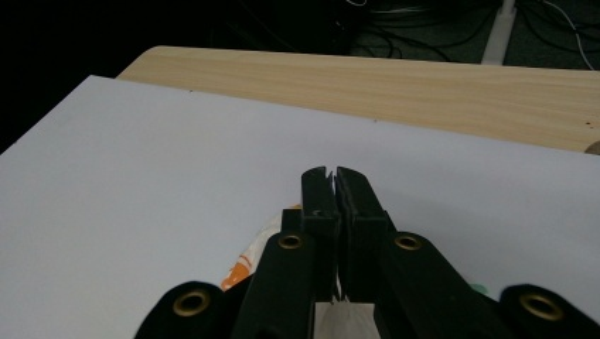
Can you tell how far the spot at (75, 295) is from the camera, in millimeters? approximately 210 mm
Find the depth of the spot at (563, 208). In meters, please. approximately 0.15 m
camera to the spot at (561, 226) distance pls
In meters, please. approximately 0.15 m
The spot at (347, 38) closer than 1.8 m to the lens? yes
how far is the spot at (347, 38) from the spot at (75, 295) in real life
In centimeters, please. approximately 143 cm
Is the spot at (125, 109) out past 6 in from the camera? yes
